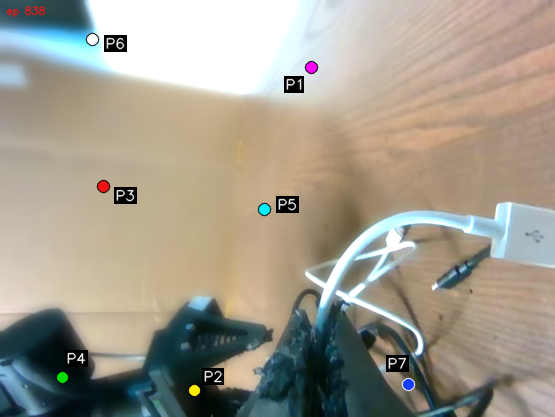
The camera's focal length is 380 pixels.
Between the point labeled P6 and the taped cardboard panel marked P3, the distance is 0.348 meters.
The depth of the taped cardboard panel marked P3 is 0.949 meters.
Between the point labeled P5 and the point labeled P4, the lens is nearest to the point labeled P4.
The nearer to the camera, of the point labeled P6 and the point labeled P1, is the point labeled P1.
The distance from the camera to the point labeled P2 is 0.323 meters.
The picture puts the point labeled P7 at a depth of 0.260 meters.
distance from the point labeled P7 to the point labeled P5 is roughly 0.495 meters
